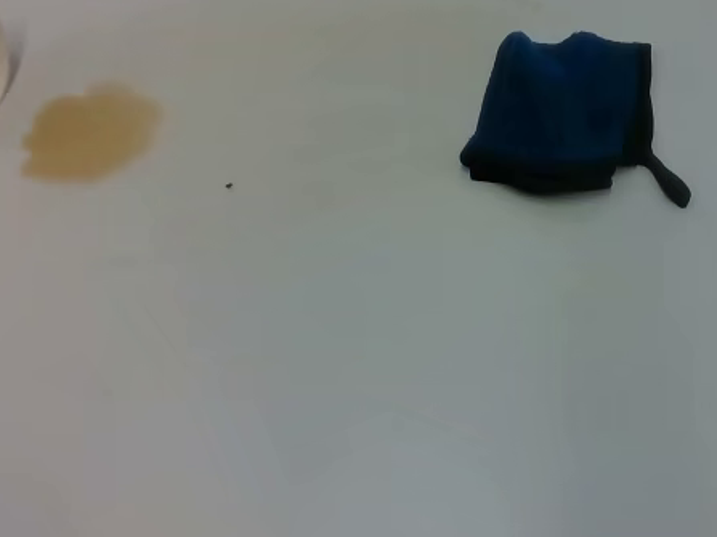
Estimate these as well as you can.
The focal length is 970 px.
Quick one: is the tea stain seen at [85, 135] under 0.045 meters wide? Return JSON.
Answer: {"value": false}
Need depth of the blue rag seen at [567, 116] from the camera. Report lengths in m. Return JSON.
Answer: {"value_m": 0.598}
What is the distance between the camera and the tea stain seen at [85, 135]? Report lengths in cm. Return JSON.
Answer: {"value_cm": 60.9}
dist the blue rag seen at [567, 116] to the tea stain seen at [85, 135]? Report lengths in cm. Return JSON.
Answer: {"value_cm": 29.8}
